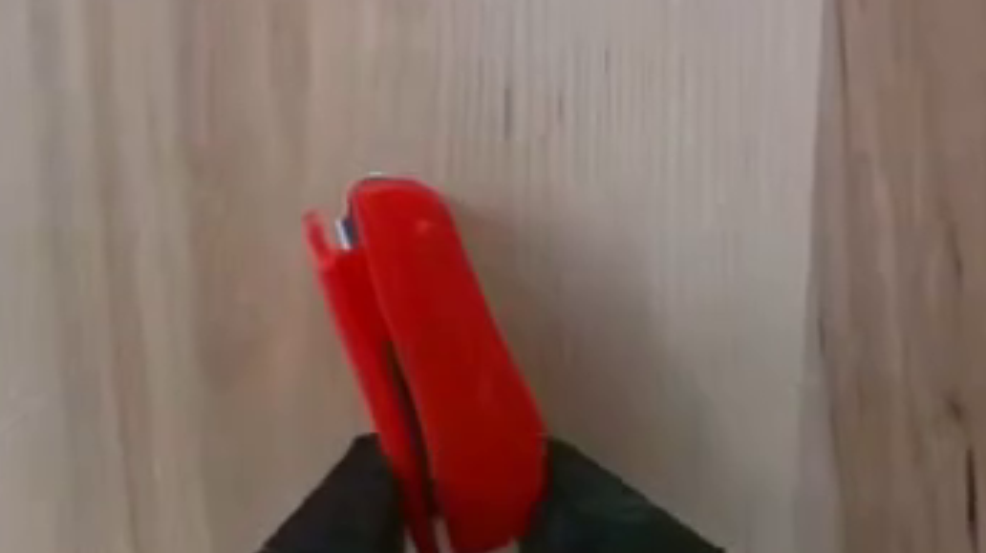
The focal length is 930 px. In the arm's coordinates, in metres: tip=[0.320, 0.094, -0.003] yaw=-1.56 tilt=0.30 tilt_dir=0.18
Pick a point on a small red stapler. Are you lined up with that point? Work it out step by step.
Small red stapler: pixel (431, 359)
Going straight down, the gripper lands at: (461, 499)
Gap right in the picture ≈ -0.003 m
Gap up in the picture ≈ 0.018 m
Picture right, in the arm's axes = (cos(yaw), sin(yaw)) = (cos(-1.56), sin(-1.56)) = (0.011, -1.000)
Picture up, in the arm's axes = (-sin(yaw), cos(yaw)) = (1.000, 0.011)
Move = gap right * picture right + gap up * picture up = -0.003 * (0.011, -1.000) + 0.018 * (1.000, 0.011) = (0.018, 0.003) m
Goal = tip + move = (0.320, 0.094) + (0.018, 0.003) = (0.338, 0.097) m
Distance to move = sqrt(0.018^2 + 0.003^2) = 0.018 m
Lined up (within 0.02 m)? 0.018 < 0.02, so yes
